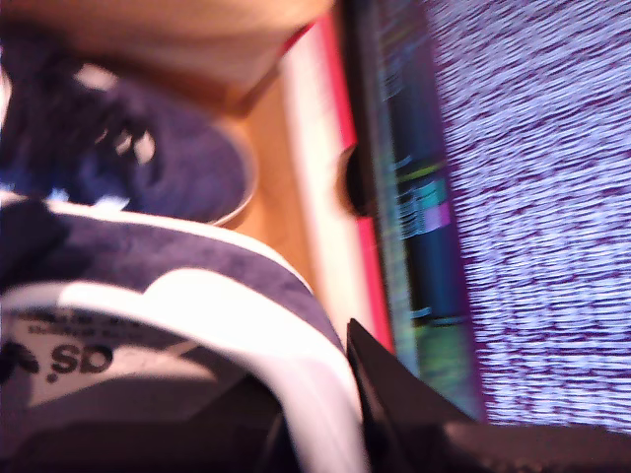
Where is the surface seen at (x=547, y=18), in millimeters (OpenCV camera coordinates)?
(94, -91, 187)

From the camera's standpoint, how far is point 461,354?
0.687ft

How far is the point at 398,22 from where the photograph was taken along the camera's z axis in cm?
24.6

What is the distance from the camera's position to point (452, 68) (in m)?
0.22

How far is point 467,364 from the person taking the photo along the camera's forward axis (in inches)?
8.15

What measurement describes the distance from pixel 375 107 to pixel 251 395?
20.3 centimetres

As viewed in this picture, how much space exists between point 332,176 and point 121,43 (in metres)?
0.13

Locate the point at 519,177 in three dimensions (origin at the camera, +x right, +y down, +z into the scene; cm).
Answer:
(8.5, -2.5, 19.3)

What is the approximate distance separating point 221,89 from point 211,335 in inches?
9.82

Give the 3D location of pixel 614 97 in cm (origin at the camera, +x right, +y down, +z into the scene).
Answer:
(10.9, -5.2, 16.7)

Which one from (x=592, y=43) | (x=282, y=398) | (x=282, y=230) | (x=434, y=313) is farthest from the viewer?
(x=282, y=230)

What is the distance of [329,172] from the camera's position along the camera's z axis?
256mm

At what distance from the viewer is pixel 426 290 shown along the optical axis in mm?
224

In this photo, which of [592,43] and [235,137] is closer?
[592,43]

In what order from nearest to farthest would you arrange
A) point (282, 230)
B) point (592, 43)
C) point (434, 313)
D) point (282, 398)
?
point (282, 398) < point (592, 43) < point (434, 313) < point (282, 230)

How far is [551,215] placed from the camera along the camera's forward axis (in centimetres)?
18.2

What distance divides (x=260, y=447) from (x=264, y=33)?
0.24 meters

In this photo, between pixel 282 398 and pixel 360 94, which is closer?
pixel 282 398

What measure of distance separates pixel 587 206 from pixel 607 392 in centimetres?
6.9

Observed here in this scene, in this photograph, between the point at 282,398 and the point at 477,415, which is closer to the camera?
the point at 282,398

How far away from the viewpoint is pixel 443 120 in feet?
0.73

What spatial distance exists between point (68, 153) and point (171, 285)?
162mm

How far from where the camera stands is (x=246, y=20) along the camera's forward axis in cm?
24.2
